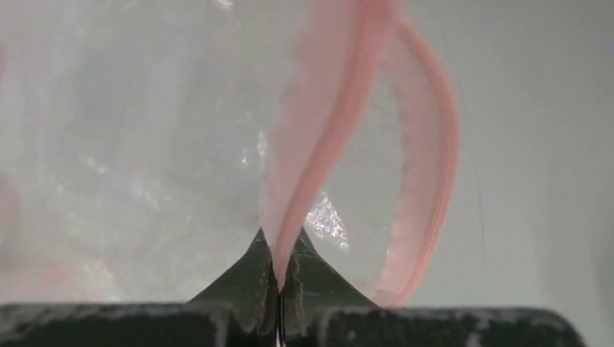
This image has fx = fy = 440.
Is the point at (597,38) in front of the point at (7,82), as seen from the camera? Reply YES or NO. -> NO
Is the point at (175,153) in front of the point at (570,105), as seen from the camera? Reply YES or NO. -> YES
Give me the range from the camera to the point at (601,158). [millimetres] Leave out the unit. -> 460
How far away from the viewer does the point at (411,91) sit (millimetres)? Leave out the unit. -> 441
